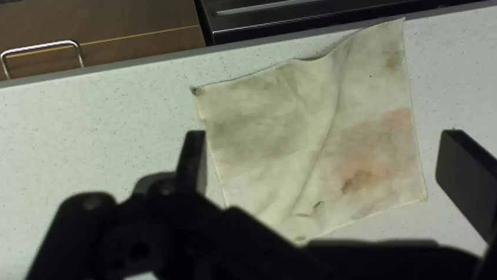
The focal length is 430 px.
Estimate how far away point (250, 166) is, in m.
0.581
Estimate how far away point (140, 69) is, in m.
0.510
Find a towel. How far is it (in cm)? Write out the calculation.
Pixel: (312, 143)
Edges: (218, 176), (412, 109)
Span in pixels = sqrt((412 - 218)^2 + (176 - 109)^2) = 205 px
Physical span ≈ 27.6 cm
Distance from the camera = focal length * physical span / span in pixels = 430 * 27.6 / 205 = 57.9 cm
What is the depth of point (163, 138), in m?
0.550
